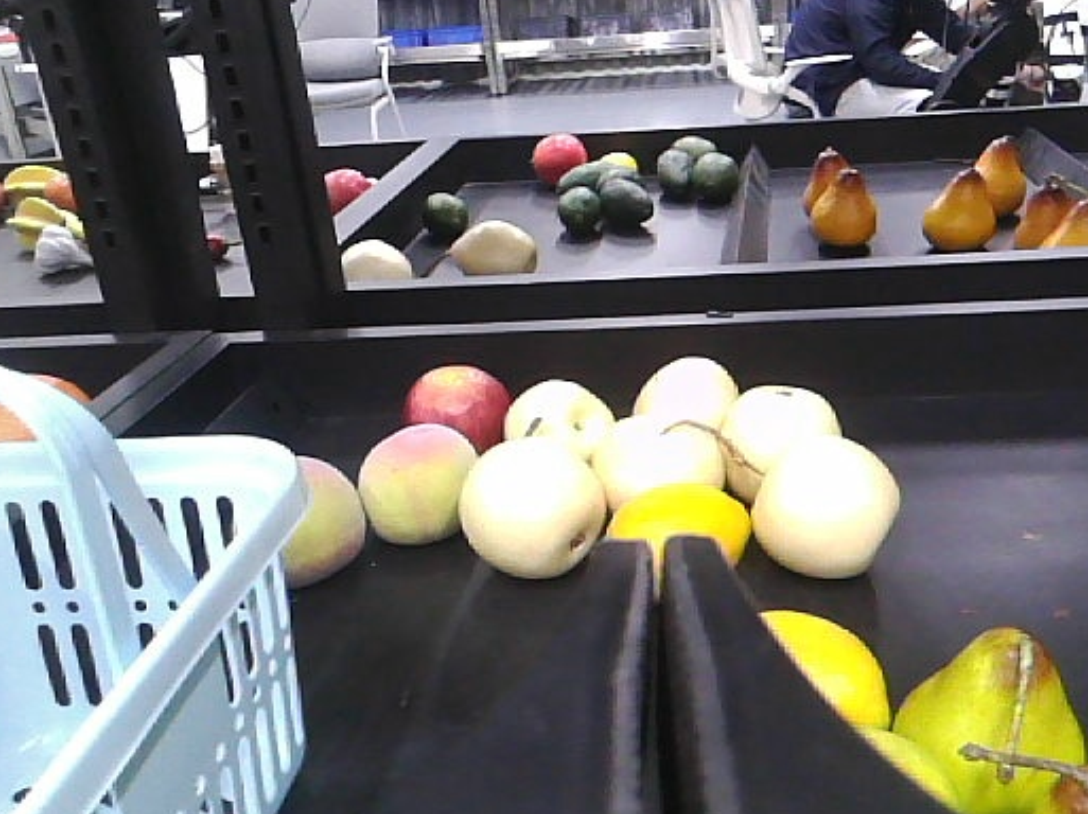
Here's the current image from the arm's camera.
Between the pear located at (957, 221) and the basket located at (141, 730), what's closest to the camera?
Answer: Comparing the pear located at (957, 221) with the basket located at (141, 730), the nearer to the camera is the basket.
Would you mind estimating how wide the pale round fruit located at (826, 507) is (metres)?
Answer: The estimated width of the pale round fruit located at (826, 507) is 0.075 m.
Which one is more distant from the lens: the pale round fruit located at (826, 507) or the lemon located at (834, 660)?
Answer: In terms of distance to the camera, between the pale round fruit located at (826, 507) and the lemon located at (834, 660) the larger belongs to the pale round fruit.
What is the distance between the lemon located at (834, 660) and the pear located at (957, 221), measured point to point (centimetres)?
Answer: The estimated distance from the pear located at (957, 221) to the lemon located at (834, 660) is 77.1 cm.
